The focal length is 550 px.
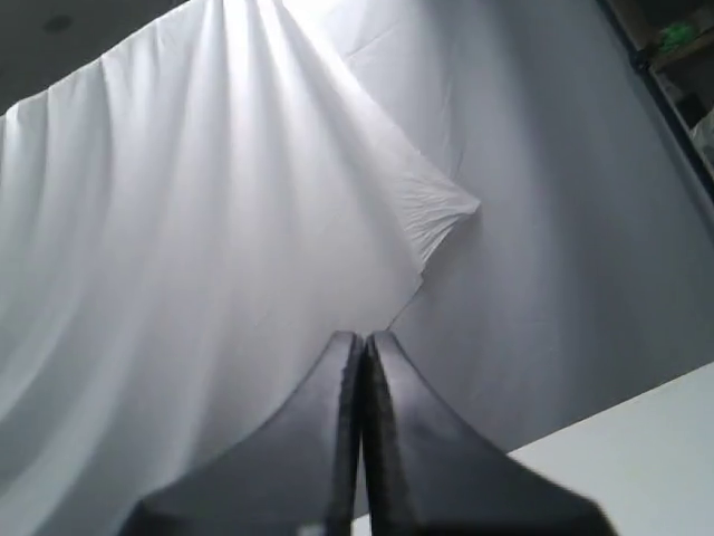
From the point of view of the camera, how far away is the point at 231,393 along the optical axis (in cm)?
109.1

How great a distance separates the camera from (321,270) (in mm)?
1060

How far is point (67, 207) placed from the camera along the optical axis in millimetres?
1130

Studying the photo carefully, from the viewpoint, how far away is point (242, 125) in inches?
42.76

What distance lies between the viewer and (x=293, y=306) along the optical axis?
106.4 cm

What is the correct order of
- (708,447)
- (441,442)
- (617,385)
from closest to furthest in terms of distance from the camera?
(441,442) < (708,447) < (617,385)

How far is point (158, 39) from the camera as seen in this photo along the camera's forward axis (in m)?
1.140

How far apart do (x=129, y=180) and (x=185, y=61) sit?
10.38 inches

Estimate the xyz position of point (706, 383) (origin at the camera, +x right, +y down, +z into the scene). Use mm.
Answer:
(385, 152, 609)

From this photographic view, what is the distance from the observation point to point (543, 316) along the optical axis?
1.022m

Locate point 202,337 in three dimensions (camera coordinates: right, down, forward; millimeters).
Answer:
(-299, 181, 1077)

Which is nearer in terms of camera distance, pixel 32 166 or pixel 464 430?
pixel 464 430

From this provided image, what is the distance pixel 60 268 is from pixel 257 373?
454 mm

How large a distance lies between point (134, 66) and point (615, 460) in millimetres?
1089

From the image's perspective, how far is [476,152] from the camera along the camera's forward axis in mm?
1043

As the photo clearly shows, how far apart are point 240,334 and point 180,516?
1.067m

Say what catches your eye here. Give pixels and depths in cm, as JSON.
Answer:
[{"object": "draped cloth", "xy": [222, 201], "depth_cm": 108.8}]

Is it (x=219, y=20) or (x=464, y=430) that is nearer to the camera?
(x=464, y=430)
